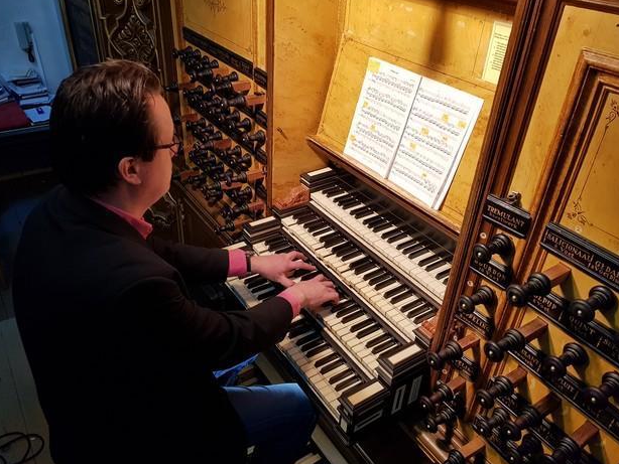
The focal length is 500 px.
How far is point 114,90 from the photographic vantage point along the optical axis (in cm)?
135

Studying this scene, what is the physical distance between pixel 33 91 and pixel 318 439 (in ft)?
15.3

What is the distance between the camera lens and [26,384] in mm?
3313

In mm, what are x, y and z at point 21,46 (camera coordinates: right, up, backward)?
(-2947, 1898, -5097)

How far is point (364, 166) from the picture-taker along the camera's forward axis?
2.30 metres

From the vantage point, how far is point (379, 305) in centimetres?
208

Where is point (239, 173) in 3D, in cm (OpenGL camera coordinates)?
(-42, 35, -298)

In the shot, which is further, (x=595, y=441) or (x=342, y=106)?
(x=342, y=106)

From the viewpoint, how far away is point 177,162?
3951mm

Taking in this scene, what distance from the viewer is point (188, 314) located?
1.44 metres

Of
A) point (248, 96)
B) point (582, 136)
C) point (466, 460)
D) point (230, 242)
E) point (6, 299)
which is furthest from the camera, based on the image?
point (6, 299)

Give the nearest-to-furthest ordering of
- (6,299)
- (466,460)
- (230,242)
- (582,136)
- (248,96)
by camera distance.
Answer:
(582,136) → (466,460) → (248,96) → (230,242) → (6,299)

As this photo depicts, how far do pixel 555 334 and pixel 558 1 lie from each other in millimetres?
880

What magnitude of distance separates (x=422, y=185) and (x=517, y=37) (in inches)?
33.1

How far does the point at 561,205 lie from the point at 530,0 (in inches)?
20.4

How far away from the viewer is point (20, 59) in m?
5.16

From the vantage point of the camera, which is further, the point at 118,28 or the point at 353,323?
the point at 118,28

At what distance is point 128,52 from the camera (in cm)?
349

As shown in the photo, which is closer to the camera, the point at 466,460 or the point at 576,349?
the point at 576,349

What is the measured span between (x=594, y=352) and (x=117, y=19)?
3.35m

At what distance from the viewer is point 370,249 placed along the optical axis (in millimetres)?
2286

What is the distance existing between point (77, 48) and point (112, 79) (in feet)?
11.9

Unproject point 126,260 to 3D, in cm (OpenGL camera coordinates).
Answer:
(-48, -7, -132)
